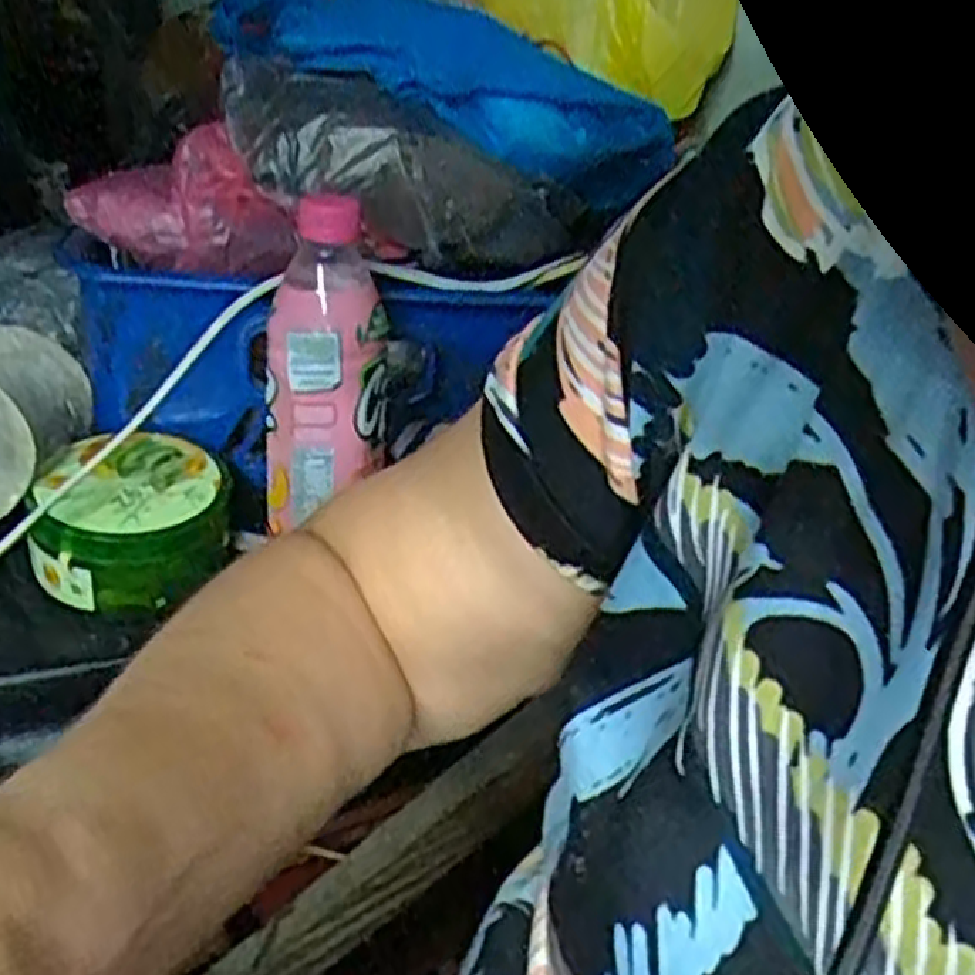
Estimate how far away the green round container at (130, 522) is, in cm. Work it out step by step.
Opposite edges: (28, 533), (232, 533)
Actual span ≈ 11.2 cm
Apparent span = 232 - 28 = 204 px
Focal length ≈ 1020 px
Depth = focal length · actual span / apparent span = 1020 · 11.2 / 204 = 56.0 cm
